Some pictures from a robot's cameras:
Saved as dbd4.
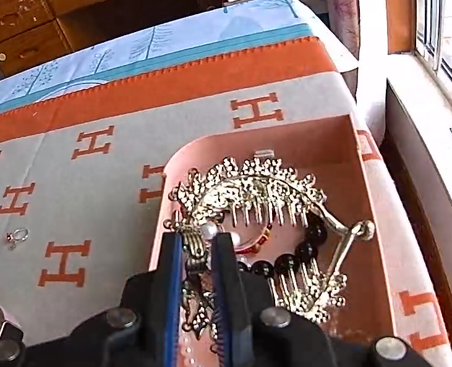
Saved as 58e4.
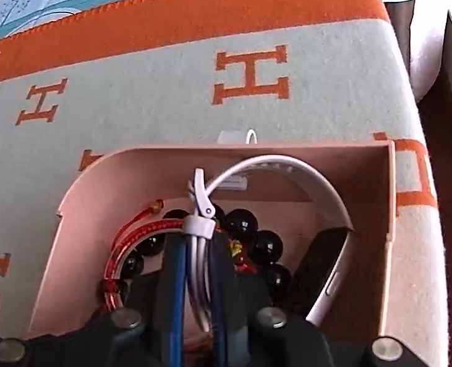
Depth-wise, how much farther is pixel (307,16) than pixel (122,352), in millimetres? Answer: 156 millimetres
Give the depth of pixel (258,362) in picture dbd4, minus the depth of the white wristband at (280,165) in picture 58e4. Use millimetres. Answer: -58 millimetres
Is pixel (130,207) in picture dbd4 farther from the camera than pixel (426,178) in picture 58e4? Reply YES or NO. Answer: YES
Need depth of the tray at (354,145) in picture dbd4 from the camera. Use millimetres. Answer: 238 millimetres
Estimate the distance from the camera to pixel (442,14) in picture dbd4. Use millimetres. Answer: 703 millimetres
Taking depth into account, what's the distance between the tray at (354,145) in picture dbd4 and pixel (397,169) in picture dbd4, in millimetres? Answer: 848 millimetres
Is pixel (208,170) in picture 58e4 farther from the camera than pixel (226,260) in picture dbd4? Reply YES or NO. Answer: YES
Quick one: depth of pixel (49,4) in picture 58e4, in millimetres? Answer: 375 millimetres
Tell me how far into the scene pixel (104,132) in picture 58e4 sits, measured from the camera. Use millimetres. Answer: 236 millimetres
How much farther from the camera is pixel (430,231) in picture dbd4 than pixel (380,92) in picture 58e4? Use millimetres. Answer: 594 millimetres
